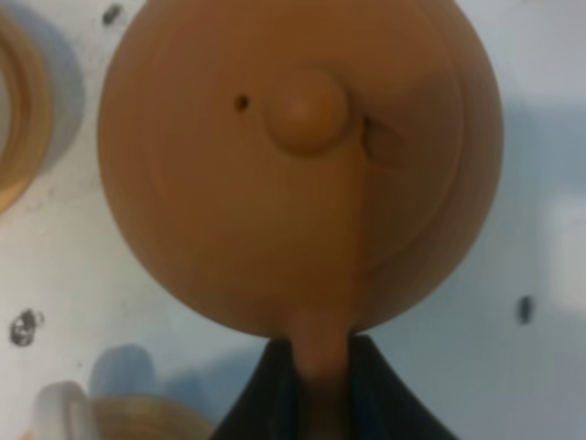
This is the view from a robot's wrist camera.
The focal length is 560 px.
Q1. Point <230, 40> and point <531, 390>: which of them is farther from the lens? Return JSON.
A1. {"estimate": "point <531, 390>"}

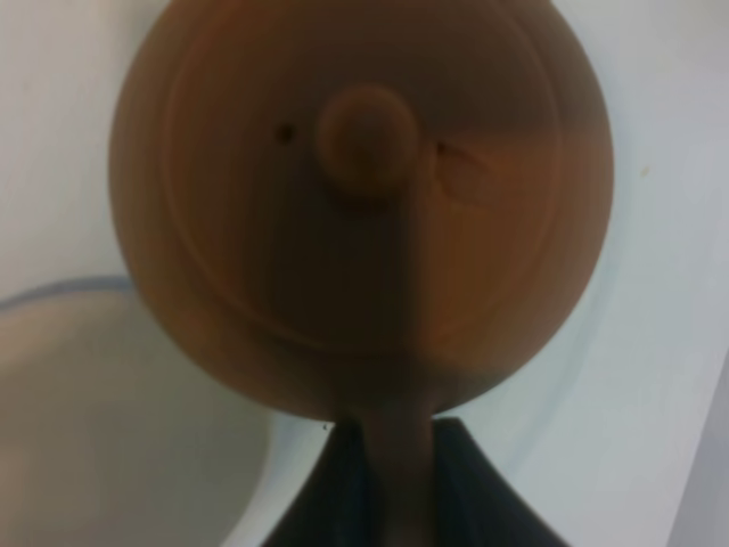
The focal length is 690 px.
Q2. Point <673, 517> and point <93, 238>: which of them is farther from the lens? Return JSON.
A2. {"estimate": "point <673, 517>"}

